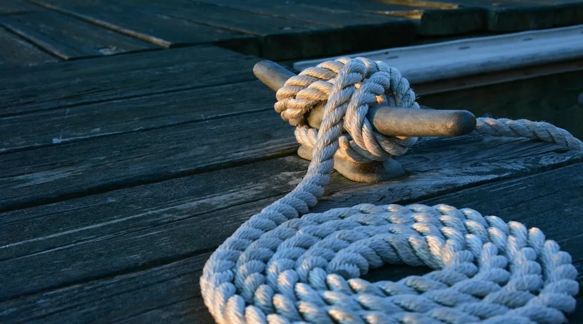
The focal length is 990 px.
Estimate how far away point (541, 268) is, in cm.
83.3
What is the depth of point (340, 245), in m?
0.882
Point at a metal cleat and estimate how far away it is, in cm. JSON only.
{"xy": [380, 125], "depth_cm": 96.4}
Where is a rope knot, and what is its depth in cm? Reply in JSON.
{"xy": [356, 108], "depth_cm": 97.6}
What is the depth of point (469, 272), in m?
0.831
